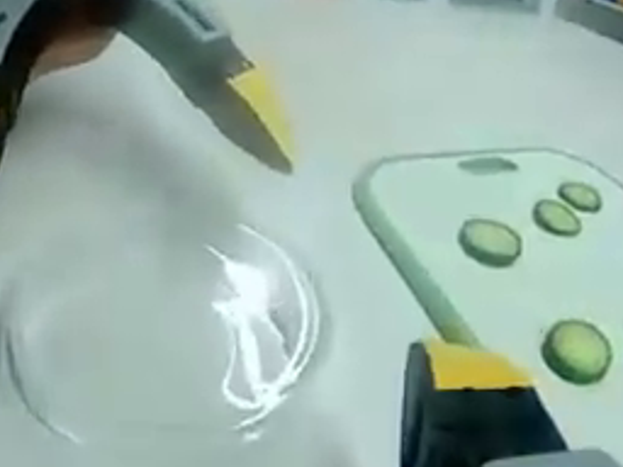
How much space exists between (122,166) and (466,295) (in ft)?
0.575

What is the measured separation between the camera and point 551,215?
0.869ft

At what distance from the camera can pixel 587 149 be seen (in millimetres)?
373

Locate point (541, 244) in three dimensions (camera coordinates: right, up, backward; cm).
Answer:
(11.7, -1.2, -24.4)

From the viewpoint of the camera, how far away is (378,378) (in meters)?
0.172

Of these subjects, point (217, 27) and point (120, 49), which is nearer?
point (217, 27)

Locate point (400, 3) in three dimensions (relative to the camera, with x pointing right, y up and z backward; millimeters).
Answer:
(158, 359, -769)

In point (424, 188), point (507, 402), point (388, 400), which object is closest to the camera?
point (507, 402)

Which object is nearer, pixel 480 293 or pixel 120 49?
pixel 480 293

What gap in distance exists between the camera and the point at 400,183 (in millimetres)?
271

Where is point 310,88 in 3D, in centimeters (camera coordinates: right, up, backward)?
(0.1, 10.9, -38.1)

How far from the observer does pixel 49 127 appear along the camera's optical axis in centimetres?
26.4

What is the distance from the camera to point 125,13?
0.721 ft

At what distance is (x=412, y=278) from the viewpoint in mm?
216

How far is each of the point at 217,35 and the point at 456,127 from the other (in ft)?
0.697

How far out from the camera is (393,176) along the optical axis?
0.910ft

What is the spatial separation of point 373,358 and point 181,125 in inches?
7.43

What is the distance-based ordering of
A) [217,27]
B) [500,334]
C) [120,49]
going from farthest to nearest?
1. [120,49]
2. [217,27]
3. [500,334]

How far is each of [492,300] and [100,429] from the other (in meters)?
0.153

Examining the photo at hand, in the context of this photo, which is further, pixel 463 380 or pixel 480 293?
pixel 480 293

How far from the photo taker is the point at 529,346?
186 mm

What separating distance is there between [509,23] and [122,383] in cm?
87.2

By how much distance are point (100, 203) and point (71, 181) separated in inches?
0.93
